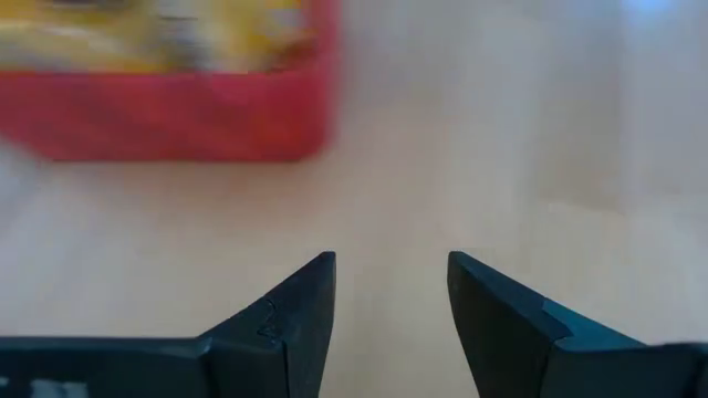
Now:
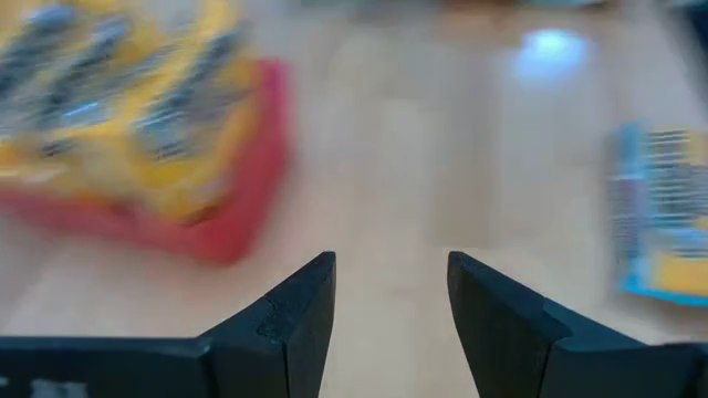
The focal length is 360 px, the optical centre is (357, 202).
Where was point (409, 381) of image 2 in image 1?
hidden
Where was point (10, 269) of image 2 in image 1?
[3, 184]
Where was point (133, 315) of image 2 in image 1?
[140, 254]
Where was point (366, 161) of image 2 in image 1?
[449, 78]
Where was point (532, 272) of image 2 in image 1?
[690, 247]
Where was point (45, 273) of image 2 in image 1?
[42, 193]
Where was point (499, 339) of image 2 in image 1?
on the gripper
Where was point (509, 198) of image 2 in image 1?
[655, 140]
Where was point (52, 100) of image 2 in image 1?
out of view
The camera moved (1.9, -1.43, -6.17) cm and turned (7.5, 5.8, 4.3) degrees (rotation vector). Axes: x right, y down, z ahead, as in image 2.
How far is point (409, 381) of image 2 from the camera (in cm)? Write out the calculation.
In image 1: hidden, so can't triangulate
Depth by eye ~ 19.4 cm
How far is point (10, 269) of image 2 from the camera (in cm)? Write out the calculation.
In image 1: (3, 184)
Lens distortion: small
With the camera's turn undone = (3, 184) rotated by (-7.5, -5.8, -4.3) degrees = (-79, 263)
Disparity in x = -79 - 10 = -89 px
Pixels from centre = -79 - 357 = -436 px
Depth = (focal length * move right - pixels from centre * move ahead) / disparity = (360 * 1.9 - (-436) * (-6.17)) / (-89) = (684 - 2690.12) / (-89) = -2006.12 / (-89) = 22.5 cm
